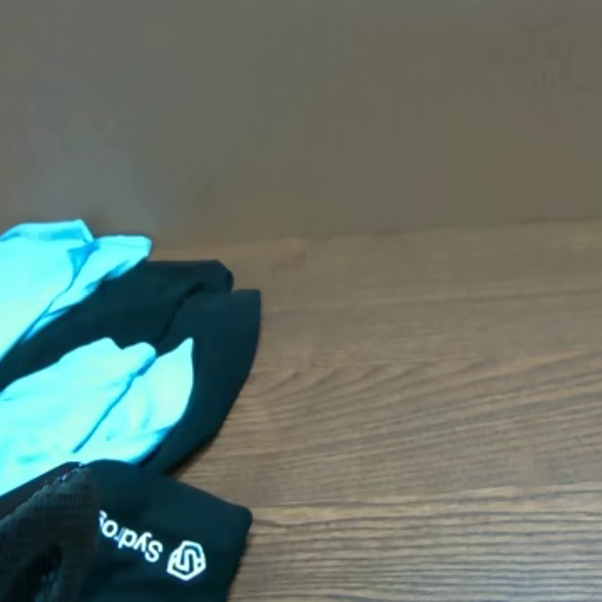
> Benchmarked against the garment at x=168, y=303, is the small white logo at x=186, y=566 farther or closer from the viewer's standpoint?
Closer.
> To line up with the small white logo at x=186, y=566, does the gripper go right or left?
Left.
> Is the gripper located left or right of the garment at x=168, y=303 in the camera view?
Right.
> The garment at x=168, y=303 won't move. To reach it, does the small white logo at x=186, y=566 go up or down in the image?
Up.
